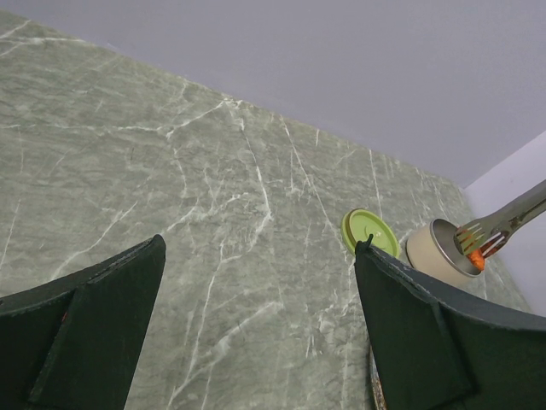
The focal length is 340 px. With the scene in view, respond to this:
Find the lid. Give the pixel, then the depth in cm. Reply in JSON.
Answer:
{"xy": [369, 231], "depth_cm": 55.8}

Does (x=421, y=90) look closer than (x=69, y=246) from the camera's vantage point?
No

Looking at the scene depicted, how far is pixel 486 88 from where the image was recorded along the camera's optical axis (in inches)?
27.02

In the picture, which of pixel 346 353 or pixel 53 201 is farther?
pixel 346 353

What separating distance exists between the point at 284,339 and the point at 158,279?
0.265 m

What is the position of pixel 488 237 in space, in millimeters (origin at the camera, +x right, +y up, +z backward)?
(324, -45, -495)

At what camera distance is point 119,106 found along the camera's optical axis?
18.01 inches

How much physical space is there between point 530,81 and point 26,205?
2.938 ft

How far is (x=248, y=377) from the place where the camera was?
328mm

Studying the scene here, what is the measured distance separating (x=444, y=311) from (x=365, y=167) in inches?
25.98

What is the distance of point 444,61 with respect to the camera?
2.050 ft

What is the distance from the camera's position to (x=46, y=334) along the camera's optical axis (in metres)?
0.073

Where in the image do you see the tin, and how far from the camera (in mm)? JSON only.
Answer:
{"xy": [435, 253], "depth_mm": 539}

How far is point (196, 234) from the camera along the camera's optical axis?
39.7 cm

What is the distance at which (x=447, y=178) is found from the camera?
90.5 cm

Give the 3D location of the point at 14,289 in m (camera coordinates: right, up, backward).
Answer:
(-0.214, -0.068, -0.276)

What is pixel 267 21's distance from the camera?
1.727 ft

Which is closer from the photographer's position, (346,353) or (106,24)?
(346,353)

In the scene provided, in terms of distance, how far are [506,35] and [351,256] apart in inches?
19.59
